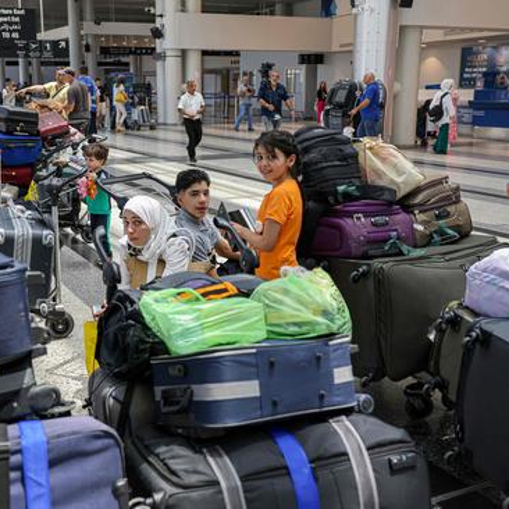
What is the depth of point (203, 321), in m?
2.078
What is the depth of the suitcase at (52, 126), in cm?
693.4
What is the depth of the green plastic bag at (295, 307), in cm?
216.0
